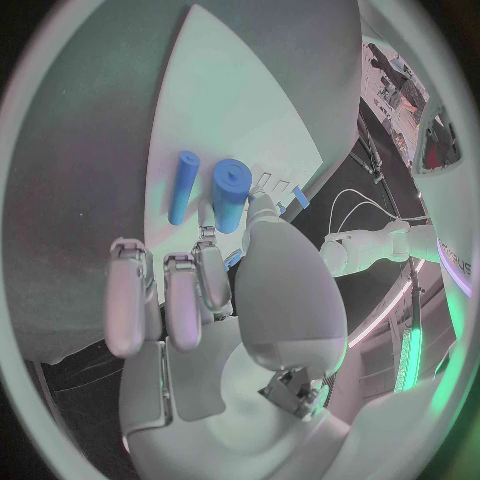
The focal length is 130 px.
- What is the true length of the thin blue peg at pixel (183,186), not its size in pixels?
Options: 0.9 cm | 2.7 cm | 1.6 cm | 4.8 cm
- 4.8 cm
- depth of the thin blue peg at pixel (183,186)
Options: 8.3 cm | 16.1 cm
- 8.3 cm
